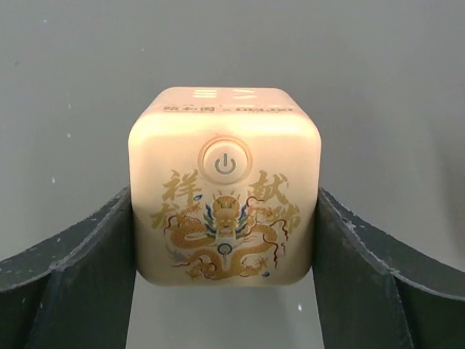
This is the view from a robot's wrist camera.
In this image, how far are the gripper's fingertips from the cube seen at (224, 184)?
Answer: around 2.9 centimetres
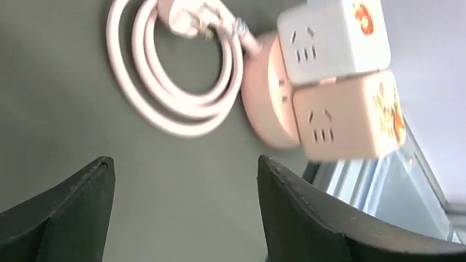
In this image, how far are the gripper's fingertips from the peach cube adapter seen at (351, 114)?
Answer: around 15.3 centimetres
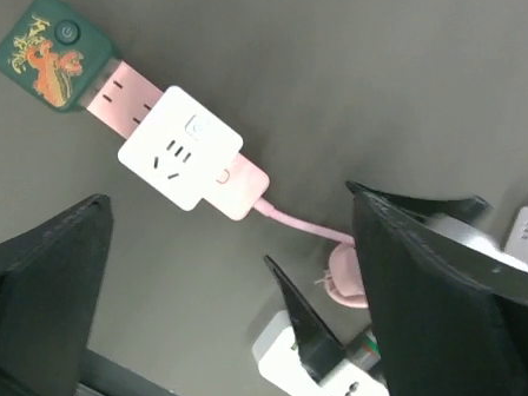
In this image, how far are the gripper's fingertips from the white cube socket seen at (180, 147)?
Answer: around 14.6 centimetres
